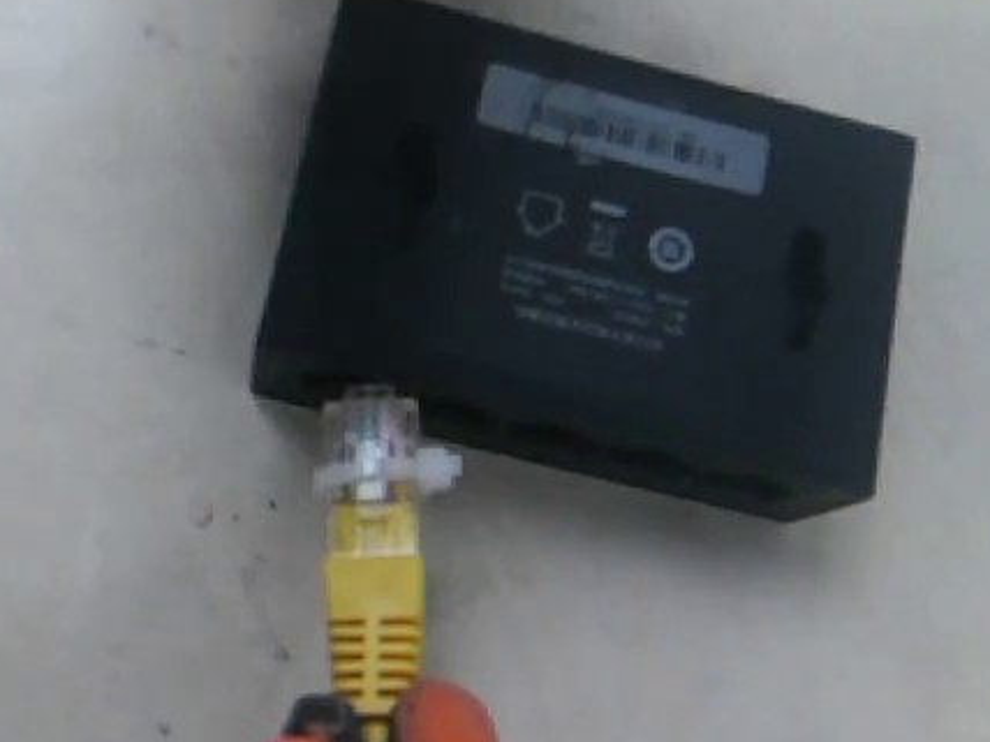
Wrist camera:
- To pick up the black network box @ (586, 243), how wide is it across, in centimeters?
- Probably around 5.5 cm.
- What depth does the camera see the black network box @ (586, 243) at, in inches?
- About 5.8 in from the camera.
